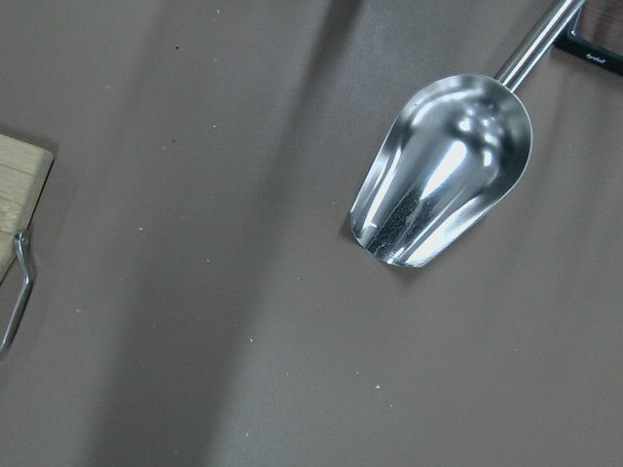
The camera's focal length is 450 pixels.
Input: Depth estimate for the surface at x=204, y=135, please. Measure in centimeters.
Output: Approximately 34.3 cm.
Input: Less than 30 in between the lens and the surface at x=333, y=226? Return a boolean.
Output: True
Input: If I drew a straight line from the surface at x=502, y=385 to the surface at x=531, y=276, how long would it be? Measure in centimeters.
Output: roughly 8.7 cm
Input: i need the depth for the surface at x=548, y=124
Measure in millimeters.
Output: Looks like 359 mm.
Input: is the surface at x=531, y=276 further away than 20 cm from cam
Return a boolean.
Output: True
